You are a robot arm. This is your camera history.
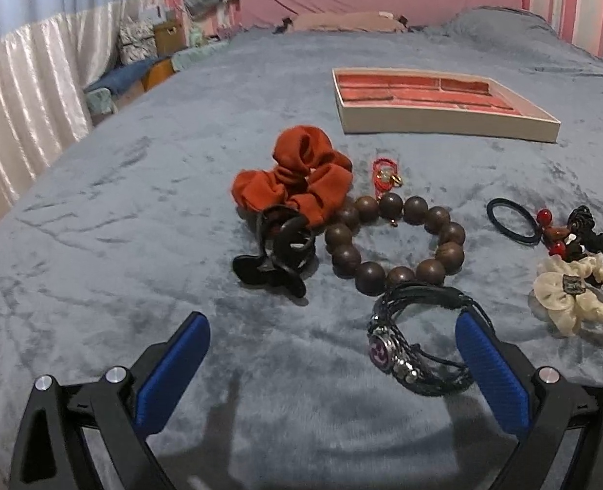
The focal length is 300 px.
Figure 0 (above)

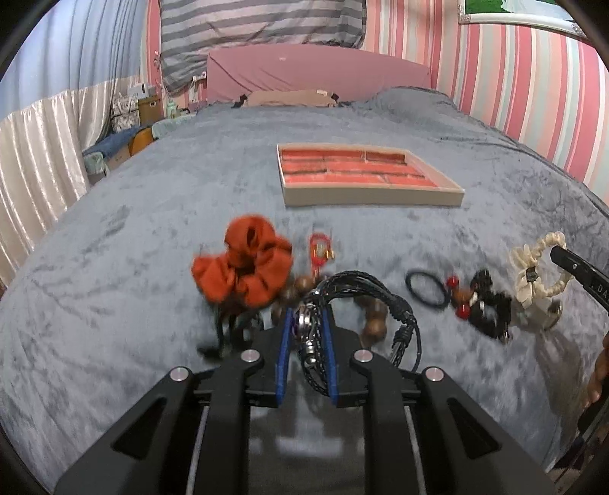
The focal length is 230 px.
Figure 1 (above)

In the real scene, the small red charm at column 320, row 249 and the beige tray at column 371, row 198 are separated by 136 millimeters, point to point.
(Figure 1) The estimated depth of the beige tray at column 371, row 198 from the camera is 338 millimeters.
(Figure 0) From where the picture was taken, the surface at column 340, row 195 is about 221 millimeters away.
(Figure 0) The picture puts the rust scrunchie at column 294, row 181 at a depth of 234 millimeters.
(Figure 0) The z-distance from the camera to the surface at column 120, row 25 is 1361 millimeters.
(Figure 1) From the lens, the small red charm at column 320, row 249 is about 264 millimeters away.
